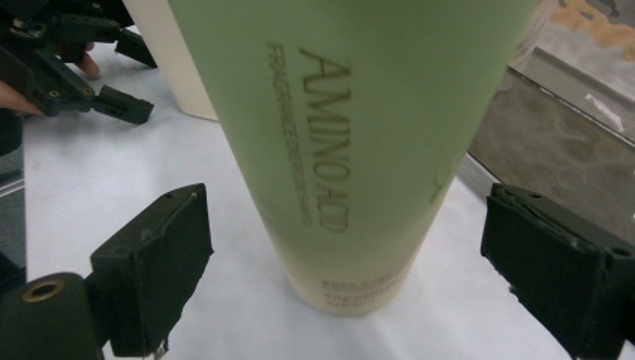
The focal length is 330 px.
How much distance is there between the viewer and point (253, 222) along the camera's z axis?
8.77 inches

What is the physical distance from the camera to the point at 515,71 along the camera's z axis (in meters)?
0.17

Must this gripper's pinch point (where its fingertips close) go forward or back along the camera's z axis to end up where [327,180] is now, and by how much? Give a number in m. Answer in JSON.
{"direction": "back", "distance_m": 0.036}

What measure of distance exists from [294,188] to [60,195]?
253 mm

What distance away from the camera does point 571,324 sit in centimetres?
6.7

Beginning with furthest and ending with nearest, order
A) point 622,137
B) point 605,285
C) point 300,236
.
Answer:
1. point 622,137
2. point 300,236
3. point 605,285

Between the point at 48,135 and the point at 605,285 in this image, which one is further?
the point at 48,135

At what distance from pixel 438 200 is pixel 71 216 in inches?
10.13

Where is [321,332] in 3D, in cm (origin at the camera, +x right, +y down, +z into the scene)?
(0.2, 8.4, 17.9)

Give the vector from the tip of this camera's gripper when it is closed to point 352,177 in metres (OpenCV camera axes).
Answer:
(-0.001, -0.007, -0.038)

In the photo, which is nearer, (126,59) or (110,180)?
(110,180)

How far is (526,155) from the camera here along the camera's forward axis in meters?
0.19

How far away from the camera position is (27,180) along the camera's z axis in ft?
0.85

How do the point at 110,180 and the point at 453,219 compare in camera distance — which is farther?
the point at 110,180

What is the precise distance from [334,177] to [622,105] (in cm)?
30.7

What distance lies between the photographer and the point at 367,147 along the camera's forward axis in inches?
2.60

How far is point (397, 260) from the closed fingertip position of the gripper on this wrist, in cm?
3.4

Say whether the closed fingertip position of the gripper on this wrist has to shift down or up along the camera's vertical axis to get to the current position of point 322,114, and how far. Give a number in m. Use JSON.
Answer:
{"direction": "up", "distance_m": 0.018}

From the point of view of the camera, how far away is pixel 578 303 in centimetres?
6.5

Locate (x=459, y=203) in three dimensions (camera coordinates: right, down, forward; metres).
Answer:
(0.096, 0.016, 0.219)

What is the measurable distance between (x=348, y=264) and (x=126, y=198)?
200 millimetres

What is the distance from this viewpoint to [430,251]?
0.20m

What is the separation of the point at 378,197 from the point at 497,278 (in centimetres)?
15.1

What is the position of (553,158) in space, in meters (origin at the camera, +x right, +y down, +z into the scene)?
(0.129, -0.012, 0.177)

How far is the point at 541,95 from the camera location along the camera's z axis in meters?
0.17

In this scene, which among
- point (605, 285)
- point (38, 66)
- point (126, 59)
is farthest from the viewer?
point (126, 59)

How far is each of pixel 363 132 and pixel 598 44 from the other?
12.48 inches
